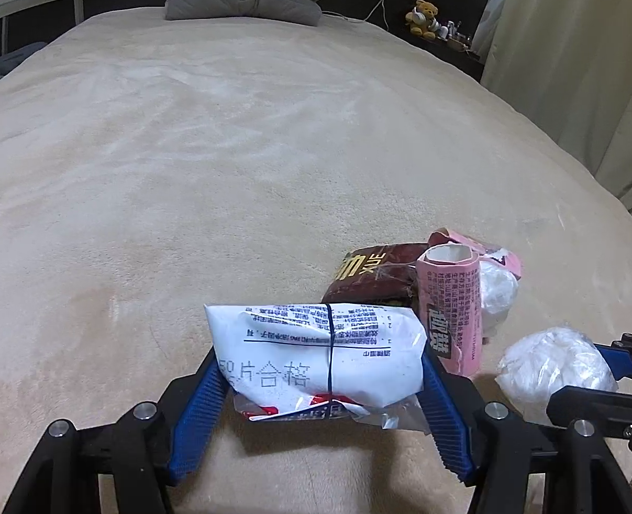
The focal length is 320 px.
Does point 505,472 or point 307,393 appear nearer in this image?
point 505,472

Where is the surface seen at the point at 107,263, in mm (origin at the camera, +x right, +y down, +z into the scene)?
(-121, 3, 160)

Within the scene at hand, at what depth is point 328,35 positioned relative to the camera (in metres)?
0.872

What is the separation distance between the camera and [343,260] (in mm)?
202

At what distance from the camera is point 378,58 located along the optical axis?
718 mm

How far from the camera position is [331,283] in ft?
0.607

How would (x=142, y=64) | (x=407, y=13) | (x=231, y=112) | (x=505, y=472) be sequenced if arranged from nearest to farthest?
1. (x=505, y=472)
2. (x=231, y=112)
3. (x=142, y=64)
4. (x=407, y=13)

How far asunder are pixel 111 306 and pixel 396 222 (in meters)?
0.200

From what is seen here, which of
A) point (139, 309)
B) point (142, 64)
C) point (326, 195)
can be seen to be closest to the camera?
point (139, 309)

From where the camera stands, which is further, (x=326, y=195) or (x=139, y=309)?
(x=326, y=195)

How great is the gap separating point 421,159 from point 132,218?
283mm

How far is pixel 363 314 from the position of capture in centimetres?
10.4

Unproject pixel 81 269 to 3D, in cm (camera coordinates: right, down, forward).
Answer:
(-13.7, 0.6, 15.3)

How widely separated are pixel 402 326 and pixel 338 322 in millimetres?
21

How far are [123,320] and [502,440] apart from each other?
0.164 m

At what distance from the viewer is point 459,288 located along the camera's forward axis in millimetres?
132

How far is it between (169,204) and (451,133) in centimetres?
40.0

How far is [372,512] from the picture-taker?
10.6 centimetres

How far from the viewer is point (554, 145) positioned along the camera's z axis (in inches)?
25.87

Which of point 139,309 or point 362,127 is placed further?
point 362,127

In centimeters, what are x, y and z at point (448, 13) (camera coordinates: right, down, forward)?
(85.2, -160.2, 153.6)

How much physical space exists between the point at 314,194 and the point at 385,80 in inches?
17.25

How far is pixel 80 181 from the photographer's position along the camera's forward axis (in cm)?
20.0
